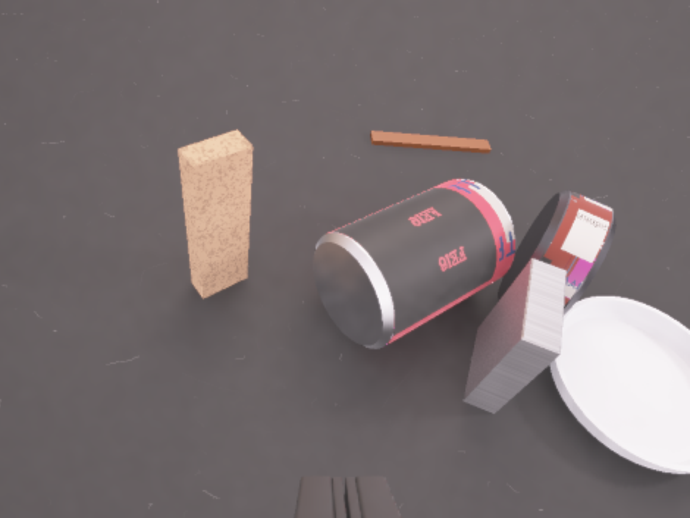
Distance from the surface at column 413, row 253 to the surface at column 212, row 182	4 in
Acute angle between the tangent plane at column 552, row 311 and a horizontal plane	0°
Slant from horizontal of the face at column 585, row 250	34°
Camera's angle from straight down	41°
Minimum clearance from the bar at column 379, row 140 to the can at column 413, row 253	4 in
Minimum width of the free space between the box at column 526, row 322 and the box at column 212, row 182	6 in
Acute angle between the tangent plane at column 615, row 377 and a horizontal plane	0°
